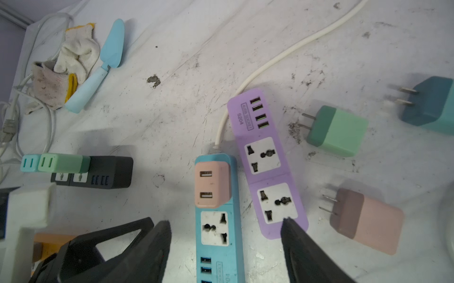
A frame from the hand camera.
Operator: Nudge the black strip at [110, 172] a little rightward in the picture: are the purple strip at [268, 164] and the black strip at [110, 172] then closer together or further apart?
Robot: closer together
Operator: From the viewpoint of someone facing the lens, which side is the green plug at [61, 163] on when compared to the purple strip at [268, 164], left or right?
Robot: right
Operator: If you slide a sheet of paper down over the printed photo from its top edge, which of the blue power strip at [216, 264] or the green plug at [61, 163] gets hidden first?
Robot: the green plug
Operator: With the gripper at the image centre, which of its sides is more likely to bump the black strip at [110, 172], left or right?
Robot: left
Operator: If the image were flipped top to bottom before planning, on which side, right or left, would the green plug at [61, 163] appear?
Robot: left
